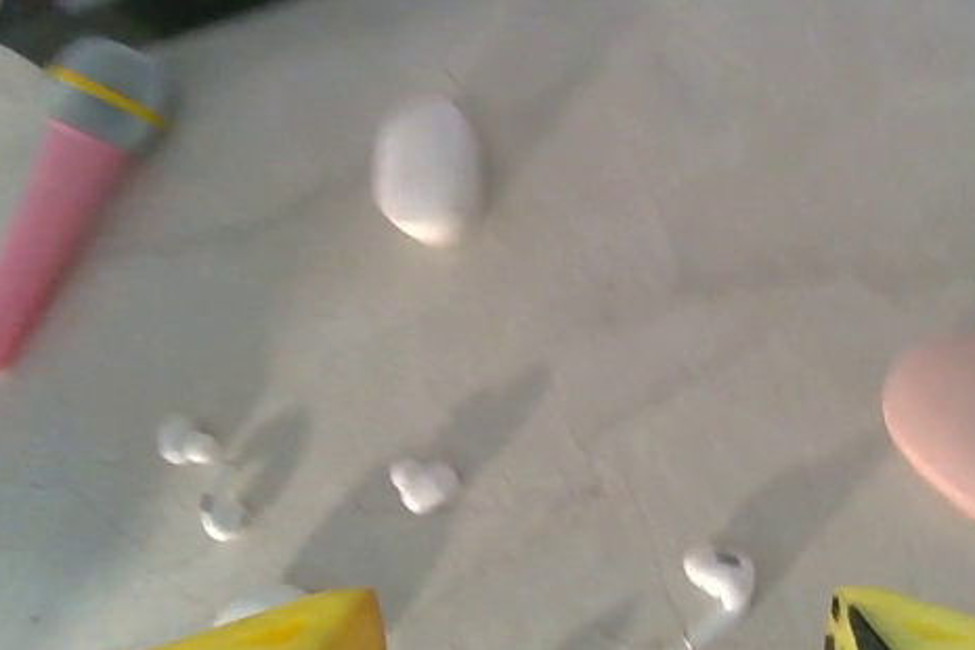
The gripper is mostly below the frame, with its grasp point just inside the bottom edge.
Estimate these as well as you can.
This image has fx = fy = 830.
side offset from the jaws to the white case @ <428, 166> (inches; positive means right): -3
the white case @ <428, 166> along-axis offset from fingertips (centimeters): 25
